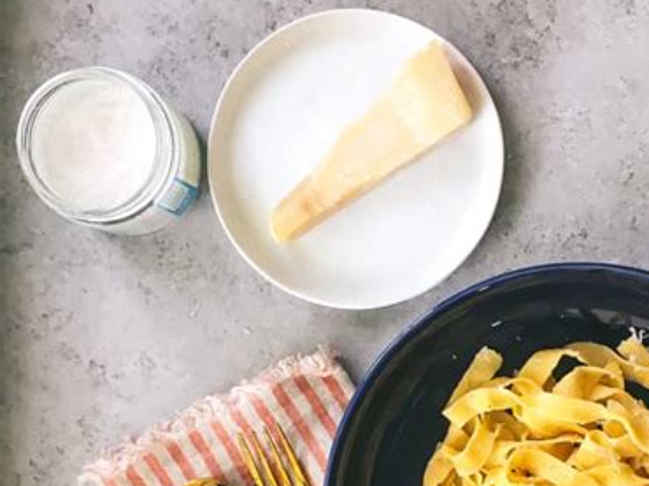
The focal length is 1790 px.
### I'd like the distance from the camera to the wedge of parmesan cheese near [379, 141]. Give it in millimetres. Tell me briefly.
836 millimeters, roughly.

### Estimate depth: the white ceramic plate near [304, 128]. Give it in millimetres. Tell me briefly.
About 852 millimeters.

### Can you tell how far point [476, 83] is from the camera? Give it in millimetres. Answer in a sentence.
Point [476, 83] sits about 841 millimeters away.

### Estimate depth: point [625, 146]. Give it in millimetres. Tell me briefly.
Somewhere near 855 millimeters.

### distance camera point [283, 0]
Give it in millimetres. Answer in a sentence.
I'd say 865 millimeters.

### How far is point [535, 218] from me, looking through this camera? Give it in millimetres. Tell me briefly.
Roughly 857 millimeters from the viewpoint.

